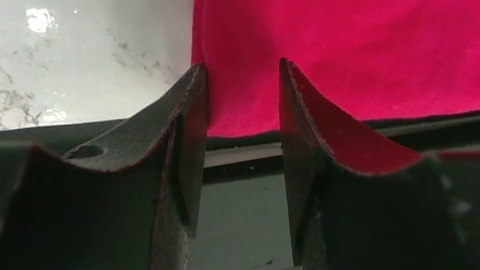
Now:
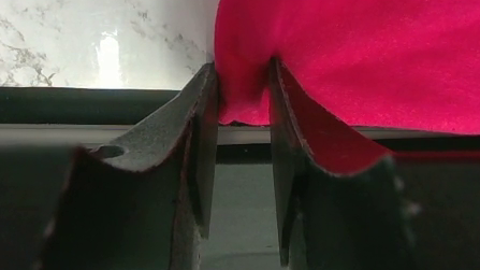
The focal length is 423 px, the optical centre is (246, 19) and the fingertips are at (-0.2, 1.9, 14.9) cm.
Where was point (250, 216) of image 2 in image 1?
[243, 234]
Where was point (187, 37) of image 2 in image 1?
[164, 63]
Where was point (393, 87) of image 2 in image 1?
[349, 79]
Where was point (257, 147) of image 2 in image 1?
[242, 165]
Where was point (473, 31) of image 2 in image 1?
[405, 22]
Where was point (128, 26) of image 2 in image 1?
[110, 58]
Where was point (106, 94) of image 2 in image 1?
[91, 127]
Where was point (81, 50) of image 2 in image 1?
[67, 86]
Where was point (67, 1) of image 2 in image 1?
[53, 40]
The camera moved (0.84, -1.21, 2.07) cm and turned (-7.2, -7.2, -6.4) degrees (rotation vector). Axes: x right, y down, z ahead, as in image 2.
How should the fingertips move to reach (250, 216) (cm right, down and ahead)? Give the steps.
In image 1: (243, 234)
Lens distortion: small
Corrected for the turn = (243, 234) rotated by (7.2, 7.2, 6.4) degrees = (275, 173)
Disparity in y = 173 − 216 = -43 px
Pixels from centre = 173 − 19 = 154 px
Depth = (focal length × move down − pixels from centre × move ahead) ÷ disparity = (423 × (-1.21) − 154 × 2.07) ÷ (-43) = (-511.83 − 318.78) ÷ (-43) = -830.61 ÷ (-43) = 19.3 cm
Right of the camera = (x − centre x) × depth ÷ focal length = (250 − 246) × 19.3 ÷ 423 = 0.2 cm
Down from the camera = (y − centre y) × depth ÷ focal length = (216 − 19) × 19.3 ÷ 423 = 9.0 cm
Offset = (right, down, depth) − fingertips = (0.2, 9.0, 19.3) − (-0.2, 1.9, 14.9) = (0.4, 7.1, 4.4) cm
Between the fingers? no
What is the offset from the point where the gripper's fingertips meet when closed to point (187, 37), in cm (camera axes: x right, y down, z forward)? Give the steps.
In image 1: (164, 63)
Lens distortion: small
Corrected for the turn = (164, 63) rotated by (7.2, 7.2, 6.4) degrees = (217, 3)
Disparity in y = 3 − 37 = -34 px
Pixels from centre = 3 − 19 = -16 px
Depth = (focal length × move down − pixels from centre × move ahead) ÷ disparity = (423 × (-1.21) − (-16) × 2.07) ÷ (-34) = (-511.83 − (-33.12)) ÷ (-34) = -478.71 ÷ (-34) = 14.1 cm
Right of the camera = (x − centre x) × depth ÷ focal length = (187 − 246) × 14.1 ÷ 423 = -2.0 cm
Down from the camera = (y − centre y) × depth ÷ focal length = (37 − 19) × 14.1 ÷ 423 = 0.6 cm
Offset = (right, down, depth) − fingertips = (-2.0, 0.6, 14.1) − (-0.2, 1.9, 14.9) = (-1.8, -1.3, -0.8) cm
Between the fingers? maybe
